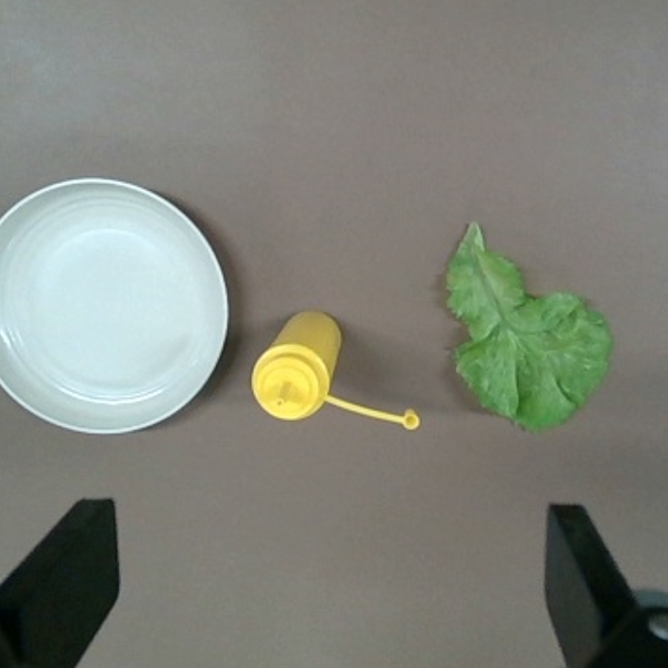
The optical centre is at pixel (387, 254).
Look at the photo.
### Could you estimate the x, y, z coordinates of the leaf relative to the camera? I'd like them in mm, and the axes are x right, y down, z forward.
(112, 82, 570)

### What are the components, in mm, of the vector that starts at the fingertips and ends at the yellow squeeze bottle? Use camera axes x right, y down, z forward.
(-45, 11, 269)

